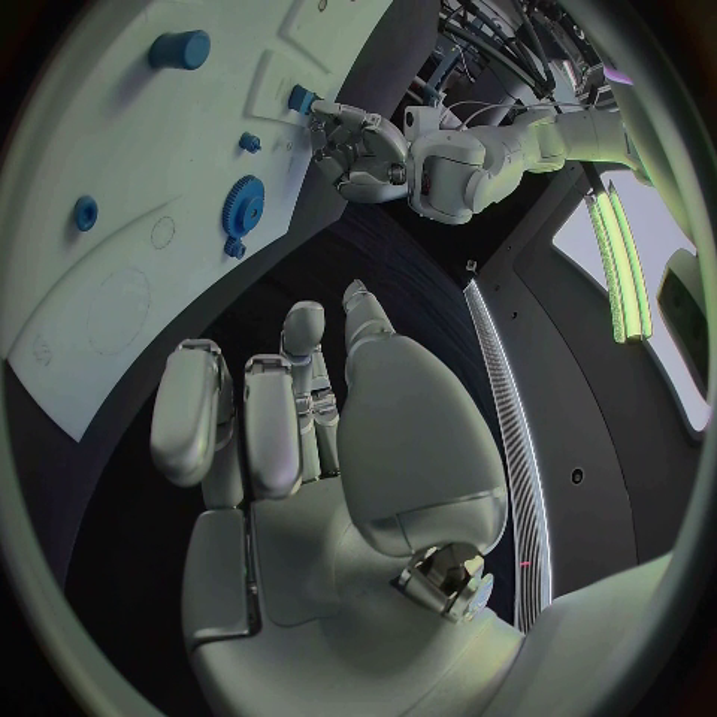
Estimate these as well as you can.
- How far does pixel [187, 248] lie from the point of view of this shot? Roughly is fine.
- 14 centimetres
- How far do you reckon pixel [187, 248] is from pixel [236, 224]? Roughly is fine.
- 6 centimetres
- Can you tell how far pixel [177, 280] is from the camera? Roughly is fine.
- 14 centimetres
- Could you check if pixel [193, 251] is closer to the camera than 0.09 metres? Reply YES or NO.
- NO
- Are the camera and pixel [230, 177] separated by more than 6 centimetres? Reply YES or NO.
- YES
